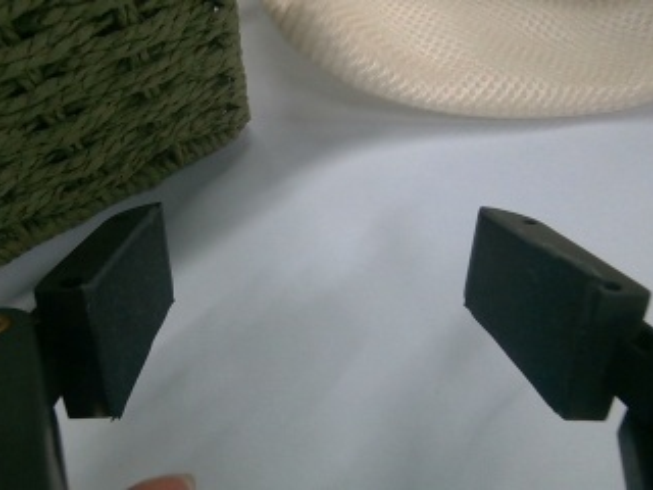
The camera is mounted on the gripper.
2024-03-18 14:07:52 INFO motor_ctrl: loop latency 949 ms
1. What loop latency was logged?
The logged loop latency was 949 ms.
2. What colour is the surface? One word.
White
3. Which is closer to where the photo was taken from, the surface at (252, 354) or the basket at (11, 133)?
The basket at (11, 133) is nearer.
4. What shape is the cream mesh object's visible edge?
Its visible edge is a smooth curve.
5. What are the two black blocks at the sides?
They are the jaws of the gripper.
